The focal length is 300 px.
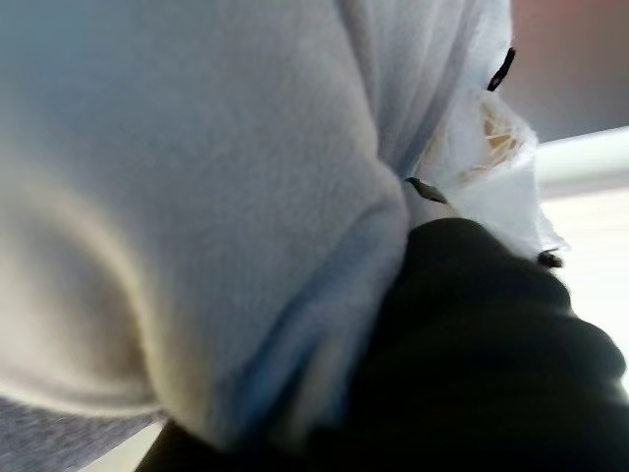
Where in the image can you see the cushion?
(187, 197)

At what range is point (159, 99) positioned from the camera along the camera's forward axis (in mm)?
46

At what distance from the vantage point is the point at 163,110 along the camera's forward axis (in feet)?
0.151
